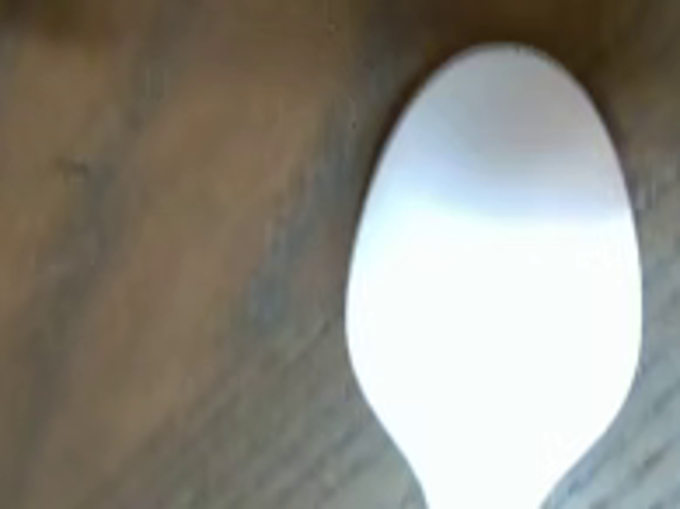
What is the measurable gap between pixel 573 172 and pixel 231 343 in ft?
0.161

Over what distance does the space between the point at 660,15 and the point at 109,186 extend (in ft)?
0.231

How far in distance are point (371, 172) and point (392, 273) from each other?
0.012 metres

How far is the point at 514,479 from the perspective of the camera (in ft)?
0.472

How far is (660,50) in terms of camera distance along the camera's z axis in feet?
0.412

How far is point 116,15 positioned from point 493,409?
0.066m

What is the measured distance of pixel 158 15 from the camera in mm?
135

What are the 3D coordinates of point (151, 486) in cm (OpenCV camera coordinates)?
(-2.5, 3.0, 15.7)

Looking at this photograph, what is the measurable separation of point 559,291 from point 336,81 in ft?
0.119

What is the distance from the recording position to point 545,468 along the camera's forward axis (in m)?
0.142

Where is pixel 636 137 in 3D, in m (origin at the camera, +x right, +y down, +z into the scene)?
(0.034, -0.014, 0.129)

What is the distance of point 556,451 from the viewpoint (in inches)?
5.56

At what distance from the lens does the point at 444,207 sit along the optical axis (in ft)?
0.441

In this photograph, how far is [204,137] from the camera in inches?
5.49

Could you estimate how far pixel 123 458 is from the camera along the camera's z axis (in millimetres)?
157

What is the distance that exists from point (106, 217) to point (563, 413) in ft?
0.202

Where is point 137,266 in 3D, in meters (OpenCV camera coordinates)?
(-0.026, 0.001, 0.147)

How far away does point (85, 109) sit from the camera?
141 mm
